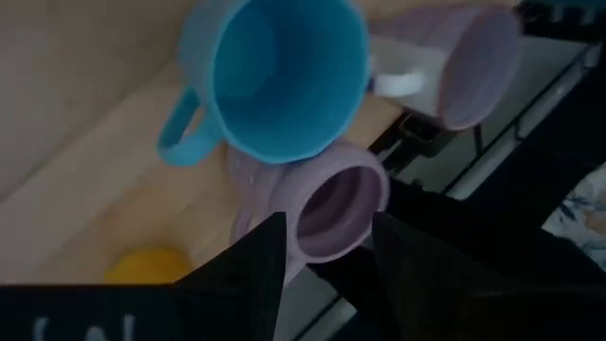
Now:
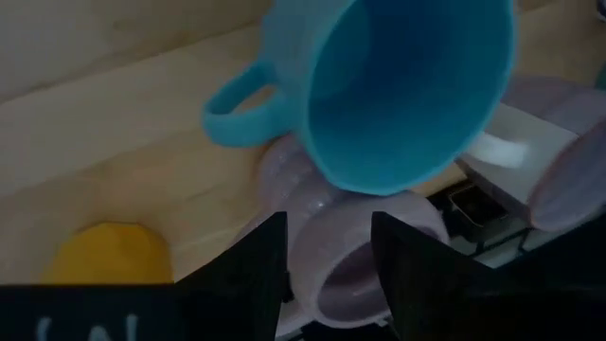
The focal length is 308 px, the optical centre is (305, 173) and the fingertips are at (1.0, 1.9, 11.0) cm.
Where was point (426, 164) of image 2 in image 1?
[337, 120]
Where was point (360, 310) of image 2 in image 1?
[341, 242]
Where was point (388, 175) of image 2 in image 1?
[308, 139]
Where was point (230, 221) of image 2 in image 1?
[224, 214]
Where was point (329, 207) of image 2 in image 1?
[281, 179]
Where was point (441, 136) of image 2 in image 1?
[337, 98]
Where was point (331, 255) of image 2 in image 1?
[295, 211]
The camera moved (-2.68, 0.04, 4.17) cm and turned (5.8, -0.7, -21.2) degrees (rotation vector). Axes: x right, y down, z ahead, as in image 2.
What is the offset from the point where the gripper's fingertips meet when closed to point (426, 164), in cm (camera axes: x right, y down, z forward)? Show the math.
Match in image 1: (337, 120)
Lens distortion: small
Corrected for the turn = (337, 120) rotated by (-5.8, 0.7, 21.2) degrees = (352, 167)
Shift in x = 352 - 426 = -74 px
Pixels from centre = 352 - 305 = 47 px
Depth = (focal length * move right - pixels from centre * move ahead) / shift = (308 * (-2.68) - 47 * 4.17) / (-74) = (-825.44 - 195.99) / (-74) = -1021.43 / (-74) = 13.8 cm
Right of the camera = (x - centre x) * depth / focal length = (426 - 305) * 13.8 / 308 = 5.4 cm
Down from the camera = (y - centre y) * depth / focal length = (164 - 173) * 13.8 / 308 = -0.4 cm
From the fingertips = (right, down, depth) - fingertips = (5.4, -0.4, 13.8) - (1.0, 1.9, 11.0) = (4.4, -2.3, 2.8) cm
Between the fingers? no
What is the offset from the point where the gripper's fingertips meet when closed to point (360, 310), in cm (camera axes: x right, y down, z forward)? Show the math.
Match in image 1: (341, 242)
Lens distortion: small
Corrected for the turn = (341, 242) rotated by (-5.8, 0.7, 21.2) degrees = (312, 284)
Shift in x = 312 - 360 = -48 px
Pixels from centre = 312 - 305 = 7 px
Depth = (focal length * move right - pixels from centre * move ahead) / shift = (308 * (-2.68) - 7 * 4.17) / (-48) = (-825.44 - 29.19) / (-48) = -854.63 / (-48) = 17.8 cm
Right of the camera = (x - centre x) * depth / focal length = (360 - 305) * 17.8 / 308 = 3.2 cm
Down from the camera = (y - centre y) * depth / focal length = (310 - 173) * 17.8 / 308 = 7.9 cm
From the fingertips = (right, down, depth) - fingertips = (3.2, 7.9, 17.8) - (1.0, 1.9, 11.0) = (2.2, 6.0, 6.8) cm
Between the fingers? no
